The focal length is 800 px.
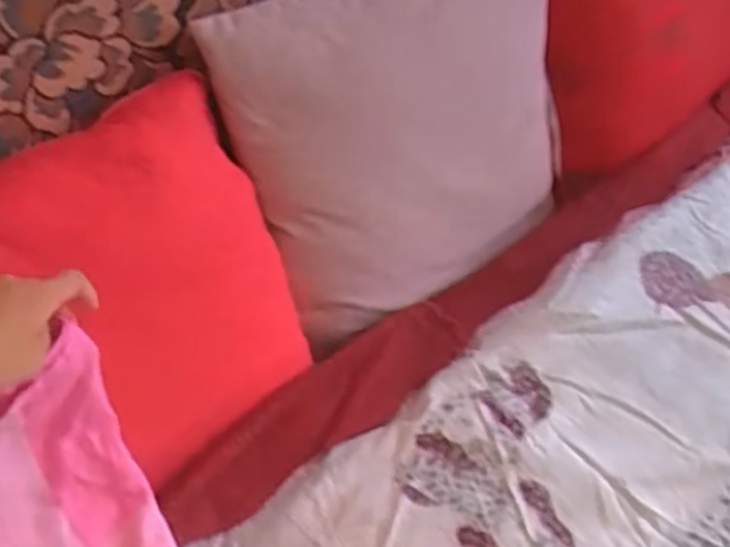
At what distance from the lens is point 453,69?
80.7 centimetres

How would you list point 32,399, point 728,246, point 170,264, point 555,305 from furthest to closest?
1. point 728,246
2. point 555,305
3. point 170,264
4. point 32,399

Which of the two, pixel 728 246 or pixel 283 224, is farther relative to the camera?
pixel 728 246

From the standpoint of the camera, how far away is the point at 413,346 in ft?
2.704

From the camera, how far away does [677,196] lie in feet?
3.162

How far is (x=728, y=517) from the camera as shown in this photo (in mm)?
734

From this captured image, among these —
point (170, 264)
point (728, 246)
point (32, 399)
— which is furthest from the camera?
point (728, 246)

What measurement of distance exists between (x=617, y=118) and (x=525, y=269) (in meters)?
0.232

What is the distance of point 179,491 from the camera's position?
675mm

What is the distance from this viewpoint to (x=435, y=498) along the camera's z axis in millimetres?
718

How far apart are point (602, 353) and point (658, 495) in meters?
0.151

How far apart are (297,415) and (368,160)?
0.243 metres

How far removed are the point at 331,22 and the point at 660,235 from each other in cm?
47.8

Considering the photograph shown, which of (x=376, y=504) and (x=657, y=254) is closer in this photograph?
(x=376, y=504)

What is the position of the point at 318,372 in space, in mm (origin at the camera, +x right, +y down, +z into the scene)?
(-43, 93, 759)

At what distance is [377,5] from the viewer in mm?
671

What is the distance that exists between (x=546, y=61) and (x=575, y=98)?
7.6 centimetres

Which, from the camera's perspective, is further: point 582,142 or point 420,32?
point 582,142

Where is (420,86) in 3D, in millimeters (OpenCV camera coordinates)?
(53, -181, 770)

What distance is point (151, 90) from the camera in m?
0.637

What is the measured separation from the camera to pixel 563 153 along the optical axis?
3.317ft

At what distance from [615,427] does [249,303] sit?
0.367 metres

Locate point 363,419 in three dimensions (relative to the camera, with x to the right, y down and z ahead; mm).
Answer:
(-2, 137, 765)
